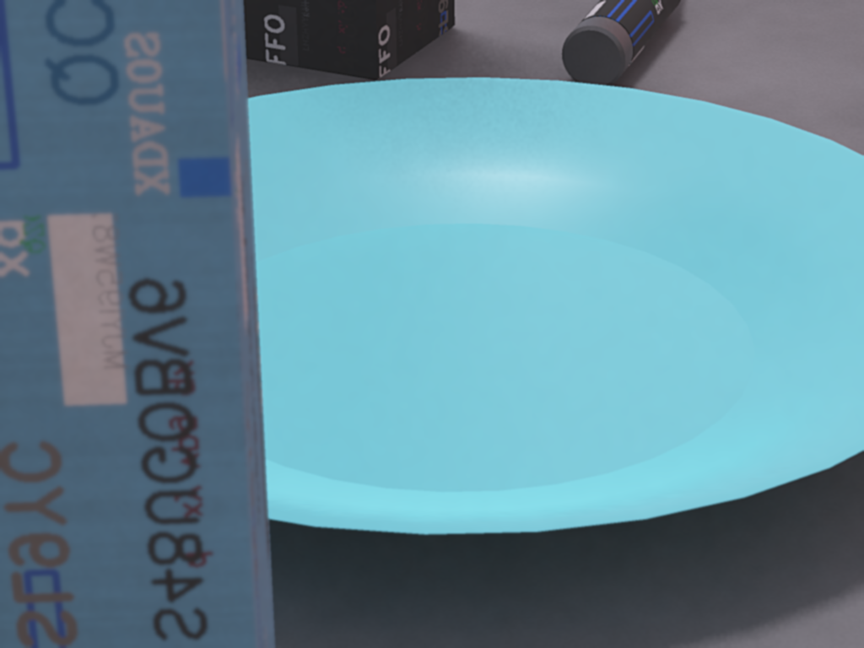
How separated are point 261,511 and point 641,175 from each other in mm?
299

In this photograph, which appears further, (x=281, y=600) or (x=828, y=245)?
(x=828, y=245)

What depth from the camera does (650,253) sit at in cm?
57.6

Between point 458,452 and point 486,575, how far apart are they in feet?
0.13

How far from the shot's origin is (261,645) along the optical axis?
0.30 metres

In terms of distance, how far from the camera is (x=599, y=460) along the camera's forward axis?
48.7 centimetres

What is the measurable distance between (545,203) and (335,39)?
124 mm

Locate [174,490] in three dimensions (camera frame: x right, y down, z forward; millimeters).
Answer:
(-29, 19, 271)

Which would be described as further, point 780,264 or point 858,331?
point 780,264

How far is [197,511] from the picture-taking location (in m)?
0.27

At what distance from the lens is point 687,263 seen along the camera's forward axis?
569 millimetres

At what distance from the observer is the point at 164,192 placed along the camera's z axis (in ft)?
0.84

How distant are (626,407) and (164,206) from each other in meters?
0.26

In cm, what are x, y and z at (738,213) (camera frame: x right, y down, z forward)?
(7.4, -2.6, 57.7)

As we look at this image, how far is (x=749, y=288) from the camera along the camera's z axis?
553 mm

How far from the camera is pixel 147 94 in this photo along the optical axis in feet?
0.82

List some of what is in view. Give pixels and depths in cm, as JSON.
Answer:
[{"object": "plate", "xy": [547, 304], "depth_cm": 55.2}]

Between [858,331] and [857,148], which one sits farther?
[857,148]
